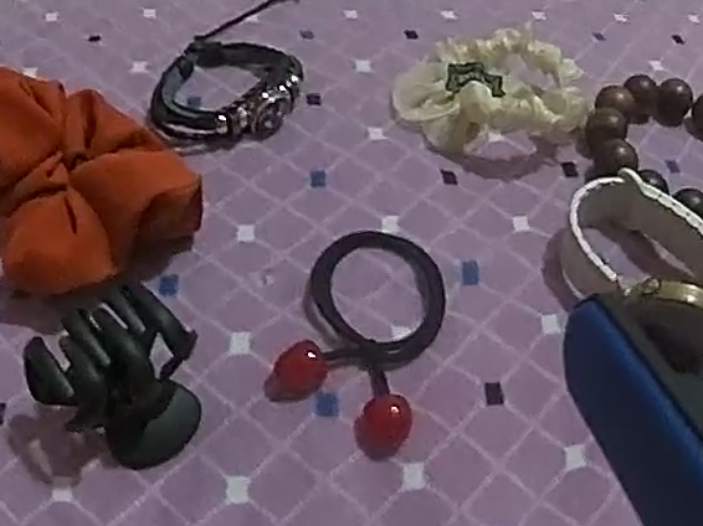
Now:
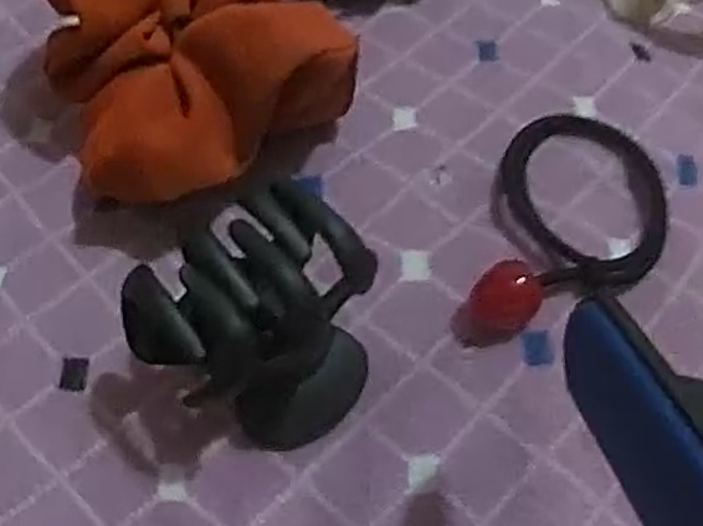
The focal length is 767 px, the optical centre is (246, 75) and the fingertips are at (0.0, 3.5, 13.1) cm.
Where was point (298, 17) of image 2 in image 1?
[155, 165]
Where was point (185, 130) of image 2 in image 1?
[74, 244]
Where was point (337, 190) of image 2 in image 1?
[188, 286]
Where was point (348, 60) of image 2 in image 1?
[191, 195]
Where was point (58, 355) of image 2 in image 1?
out of view
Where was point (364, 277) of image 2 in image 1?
[186, 355]
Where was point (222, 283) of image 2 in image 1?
[88, 349]
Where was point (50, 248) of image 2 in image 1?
out of view
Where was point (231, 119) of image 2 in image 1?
[107, 237]
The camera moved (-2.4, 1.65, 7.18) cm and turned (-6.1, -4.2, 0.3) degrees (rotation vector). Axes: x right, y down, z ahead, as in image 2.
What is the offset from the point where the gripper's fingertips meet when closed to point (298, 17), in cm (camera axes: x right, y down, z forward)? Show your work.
Match in image 1: (155, 165)
Lens distortion: small
With the camera's turn undone = (155, 165) rotated by (6.1, 4.2, -0.3) degrees = (212, 83)
Shift in x = 212 − 298 = -86 px
Pixels from centre = 212 − 246 = -34 px
Depth = (focal length × move right − pixels from centre × move ahead) / shift = (767 × (-2.4) − (-34) × 7.18) / (-86) = (-1840.8 − (-244.12)) / (-86) = -1596.68 / (-86) = 18.6 cm
Right of the camera = (x − centre x) × depth / focal length = (298 − 246) × 18.6 / 767 = 1.3 cm
Down from the camera = (y − centre y) × depth / focal length = (17 − 75) × 18.6 / 767 = -1.4 cm
Offset = (right, down, depth) − fingertips = (1.3, -1.4, 18.6) − (0.0, 3.5, 13.1) = (1.3, -4.9, 5.5) cm
Between the fingers? no
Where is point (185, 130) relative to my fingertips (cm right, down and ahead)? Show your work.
Match in image 1: (74, 244)
Lens distortion: too large to triangulate
Depth by eye ≈ 17.6 cm
Right of the camera = (x − centre x) × depth / focal length = (185 − 246) × 17.6 / 767 = -1.4 cm
Down from the camera = (y − centre y) × depth / focal length = (130 − 75) × 17.6 / 767 = 1.3 cm
Offset = (right, down, depth) − fingertips = (-1.4, 1.3, 17.6) − (0.0, 3.5, 13.1) = (-1.4, -2.2, 4.5) cm
Between the fingers? no
